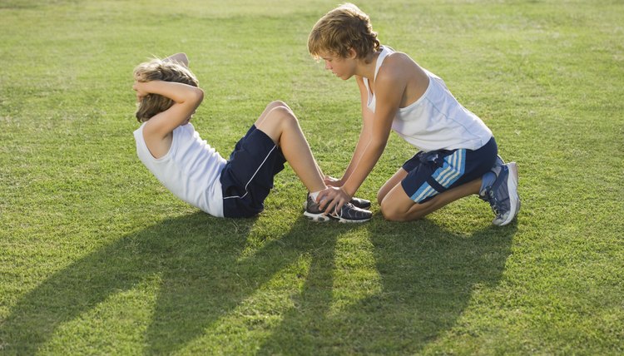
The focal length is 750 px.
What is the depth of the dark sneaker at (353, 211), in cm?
374.8
